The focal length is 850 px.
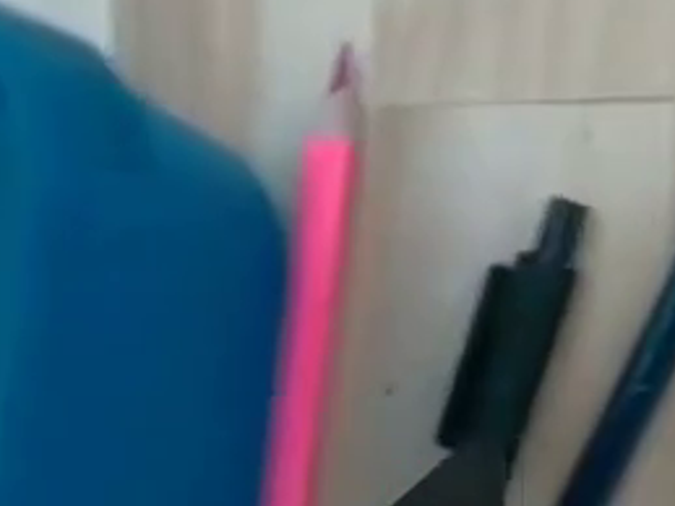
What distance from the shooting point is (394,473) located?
141 millimetres

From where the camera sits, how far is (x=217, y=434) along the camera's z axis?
0.126 metres

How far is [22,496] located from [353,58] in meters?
0.084

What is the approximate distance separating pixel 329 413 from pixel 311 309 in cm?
1.8

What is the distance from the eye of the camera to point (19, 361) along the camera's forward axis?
89 mm

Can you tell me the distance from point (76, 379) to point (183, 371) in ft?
0.070

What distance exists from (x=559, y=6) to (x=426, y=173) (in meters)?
0.033

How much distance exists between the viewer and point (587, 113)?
0.130m

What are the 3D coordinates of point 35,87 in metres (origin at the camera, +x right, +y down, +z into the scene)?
(-0.028, -0.015, 0.091)

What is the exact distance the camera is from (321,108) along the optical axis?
0.476 feet

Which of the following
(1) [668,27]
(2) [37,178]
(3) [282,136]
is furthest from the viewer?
(3) [282,136]

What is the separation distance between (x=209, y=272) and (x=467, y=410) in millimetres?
44

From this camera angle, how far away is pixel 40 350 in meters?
0.091

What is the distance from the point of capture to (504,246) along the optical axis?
134 millimetres

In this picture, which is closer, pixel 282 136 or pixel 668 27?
pixel 668 27

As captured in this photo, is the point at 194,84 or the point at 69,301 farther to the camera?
the point at 194,84

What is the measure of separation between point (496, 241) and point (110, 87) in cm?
6.1

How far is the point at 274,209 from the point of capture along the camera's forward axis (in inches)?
5.74

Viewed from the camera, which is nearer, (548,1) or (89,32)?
(548,1)

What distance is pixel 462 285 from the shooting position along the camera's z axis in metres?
0.137

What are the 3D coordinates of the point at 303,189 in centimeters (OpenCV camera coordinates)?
(-0.5, -1.0, 14.4)

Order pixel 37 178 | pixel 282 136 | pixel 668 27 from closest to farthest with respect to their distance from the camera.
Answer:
pixel 37 178 < pixel 668 27 < pixel 282 136

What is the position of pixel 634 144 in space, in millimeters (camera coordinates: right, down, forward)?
(46, -17, 127)
